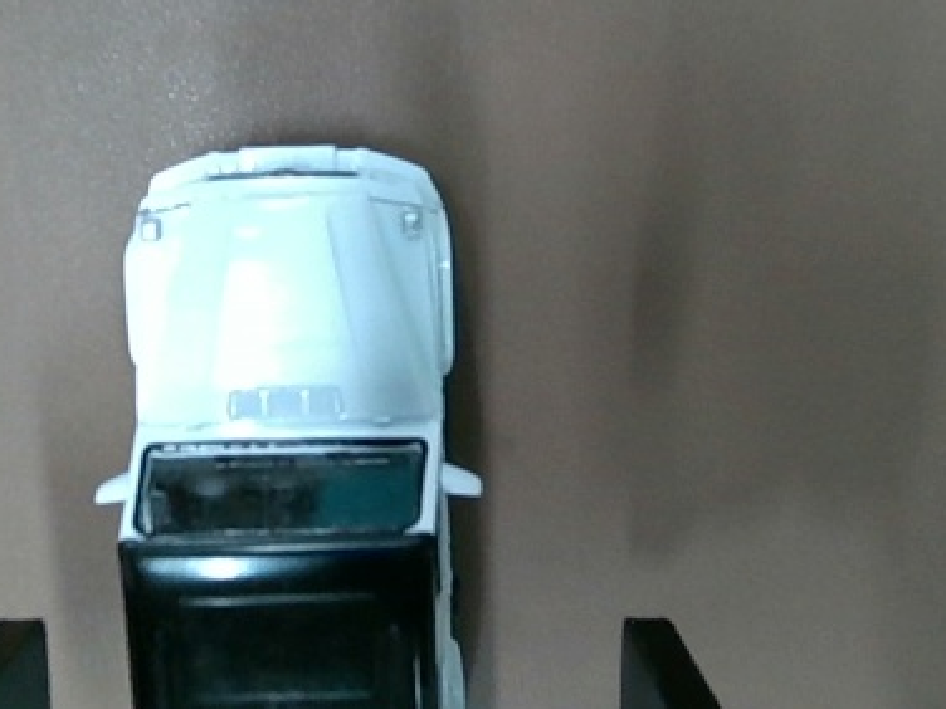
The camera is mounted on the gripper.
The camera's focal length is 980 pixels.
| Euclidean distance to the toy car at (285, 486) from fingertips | 0.043 meters |
